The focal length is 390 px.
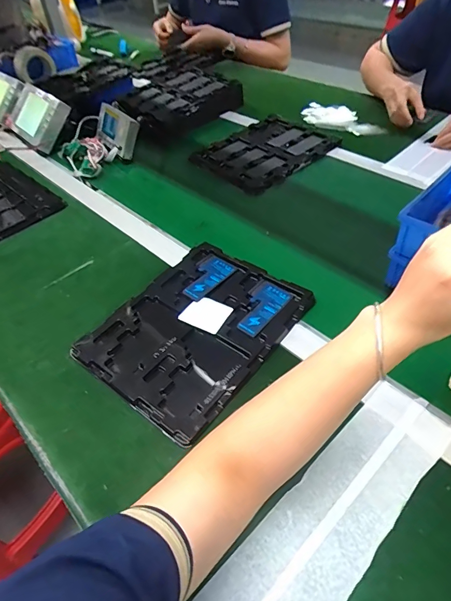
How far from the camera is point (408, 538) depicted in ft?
1.170

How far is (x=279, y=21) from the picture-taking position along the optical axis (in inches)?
51.05

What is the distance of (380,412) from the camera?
0.442 m

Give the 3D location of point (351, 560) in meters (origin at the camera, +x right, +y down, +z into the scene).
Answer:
(0.113, 0.233, 0.349)

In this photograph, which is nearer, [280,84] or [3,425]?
[3,425]

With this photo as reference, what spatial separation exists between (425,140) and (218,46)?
2.539 feet

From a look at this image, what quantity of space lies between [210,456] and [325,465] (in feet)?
0.468

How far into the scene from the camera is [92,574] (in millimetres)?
232

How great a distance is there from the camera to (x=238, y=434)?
339 mm

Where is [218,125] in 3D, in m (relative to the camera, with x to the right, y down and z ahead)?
(-0.017, -0.432, 0.960)

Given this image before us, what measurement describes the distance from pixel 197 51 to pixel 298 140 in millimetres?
704

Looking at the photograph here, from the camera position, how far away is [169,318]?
54.8 centimetres

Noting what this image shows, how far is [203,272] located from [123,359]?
18.7 cm

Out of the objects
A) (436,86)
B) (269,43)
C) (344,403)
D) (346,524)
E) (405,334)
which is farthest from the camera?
(269,43)

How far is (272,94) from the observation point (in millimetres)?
1074

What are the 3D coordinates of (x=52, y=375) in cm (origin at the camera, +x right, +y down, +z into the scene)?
(-22.7, 9.9, 51.1)

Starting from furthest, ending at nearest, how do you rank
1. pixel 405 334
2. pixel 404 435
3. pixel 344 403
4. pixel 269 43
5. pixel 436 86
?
pixel 269 43 → pixel 436 86 → pixel 404 435 → pixel 344 403 → pixel 405 334

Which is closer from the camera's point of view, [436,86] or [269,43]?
[436,86]

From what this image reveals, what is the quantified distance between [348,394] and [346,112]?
873mm

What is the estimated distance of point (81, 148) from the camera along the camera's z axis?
88.8 cm

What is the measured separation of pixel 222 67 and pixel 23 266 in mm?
1056

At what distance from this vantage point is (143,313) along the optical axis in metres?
0.559

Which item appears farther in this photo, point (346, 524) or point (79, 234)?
point (79, 234)
